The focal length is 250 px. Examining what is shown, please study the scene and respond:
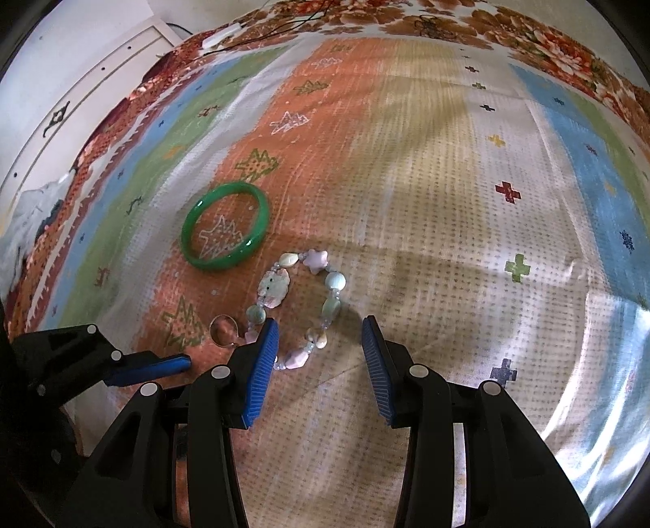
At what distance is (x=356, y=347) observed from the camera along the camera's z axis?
11.7 cm

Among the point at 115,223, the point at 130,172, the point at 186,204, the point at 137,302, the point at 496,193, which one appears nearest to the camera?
the point at 496,193

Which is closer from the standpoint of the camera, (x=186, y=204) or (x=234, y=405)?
(x=234, y=405)

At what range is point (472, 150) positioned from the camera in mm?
148

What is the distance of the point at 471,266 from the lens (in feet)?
0.381

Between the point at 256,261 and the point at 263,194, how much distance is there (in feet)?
0.170

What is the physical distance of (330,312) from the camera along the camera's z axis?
12.6 cm

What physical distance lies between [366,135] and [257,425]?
8.30 inches

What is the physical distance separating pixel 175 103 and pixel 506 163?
0.520 meters

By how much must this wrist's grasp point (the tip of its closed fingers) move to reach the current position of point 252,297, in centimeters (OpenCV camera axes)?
(-4.3, -1.8, 1.3)

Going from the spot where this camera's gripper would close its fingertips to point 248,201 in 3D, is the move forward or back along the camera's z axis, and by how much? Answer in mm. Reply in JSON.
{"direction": "forward", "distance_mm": 46}

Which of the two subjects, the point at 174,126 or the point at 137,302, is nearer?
the point at 137,302

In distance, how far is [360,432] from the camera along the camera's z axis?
0.099 metres

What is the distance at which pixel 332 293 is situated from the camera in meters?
0.129

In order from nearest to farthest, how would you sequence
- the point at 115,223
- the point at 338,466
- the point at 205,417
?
the point at 205,417 → the point at 338,466 → the point at 115,223

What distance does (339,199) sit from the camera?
0.154 meters

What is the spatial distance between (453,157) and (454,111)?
71 millimetres

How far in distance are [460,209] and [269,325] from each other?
124mm

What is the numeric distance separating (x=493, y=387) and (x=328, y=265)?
0.101 meters

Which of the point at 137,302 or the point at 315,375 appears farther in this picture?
the point at 137,302

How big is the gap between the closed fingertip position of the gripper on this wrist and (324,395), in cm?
3.3

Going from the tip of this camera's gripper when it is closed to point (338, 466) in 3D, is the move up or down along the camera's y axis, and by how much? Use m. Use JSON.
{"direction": "down", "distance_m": 0.062}

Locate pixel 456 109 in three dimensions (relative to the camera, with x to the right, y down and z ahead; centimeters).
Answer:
(12.1, -14.4, 17.2)

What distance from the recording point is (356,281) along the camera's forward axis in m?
0.130

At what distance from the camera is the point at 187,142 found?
0.240 metres

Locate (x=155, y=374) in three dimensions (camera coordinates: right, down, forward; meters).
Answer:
(-0.100, 0.064, 0.113)

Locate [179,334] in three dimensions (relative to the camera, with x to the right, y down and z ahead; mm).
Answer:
(-96, 45, 141)
